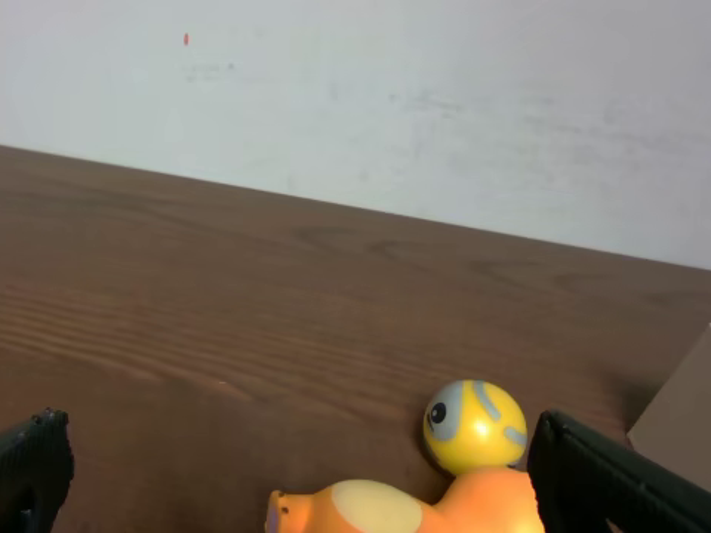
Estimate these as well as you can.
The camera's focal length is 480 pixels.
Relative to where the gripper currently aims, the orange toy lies 0.088 metres right and 0.116 metres down.
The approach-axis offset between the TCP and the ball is 0.130 metres.
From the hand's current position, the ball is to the right.
